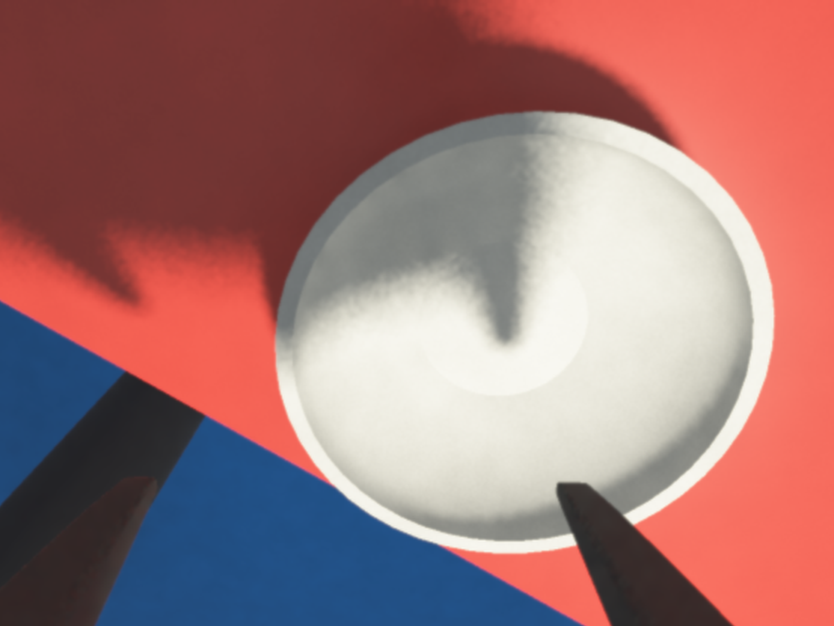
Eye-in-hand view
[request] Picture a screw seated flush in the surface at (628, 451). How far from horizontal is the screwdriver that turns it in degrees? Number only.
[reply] 45
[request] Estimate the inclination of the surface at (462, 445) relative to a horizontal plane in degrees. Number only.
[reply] 33
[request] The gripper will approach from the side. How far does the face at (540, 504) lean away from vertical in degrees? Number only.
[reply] 38
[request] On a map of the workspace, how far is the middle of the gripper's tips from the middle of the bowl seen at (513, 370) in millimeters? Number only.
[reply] 41
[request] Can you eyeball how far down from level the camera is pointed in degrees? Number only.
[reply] 68
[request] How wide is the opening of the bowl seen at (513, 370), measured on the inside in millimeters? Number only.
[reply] 107
